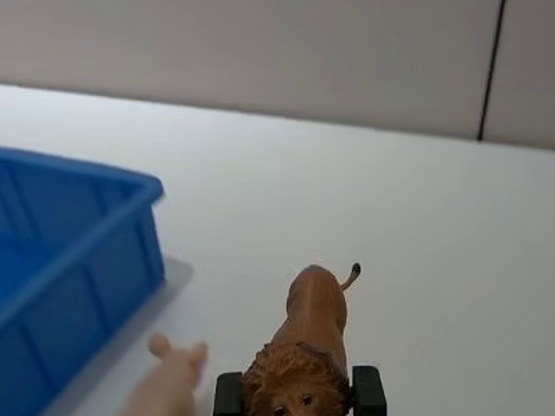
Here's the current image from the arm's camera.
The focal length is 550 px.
the camera and point (437, 348) less than 10 cm apart?
No
Can you tell if point (491, 192) is more than 80 cm away from the camera?
No
Straight-line distance, point (475, 284) to point (491, 192)?
11.3 cm
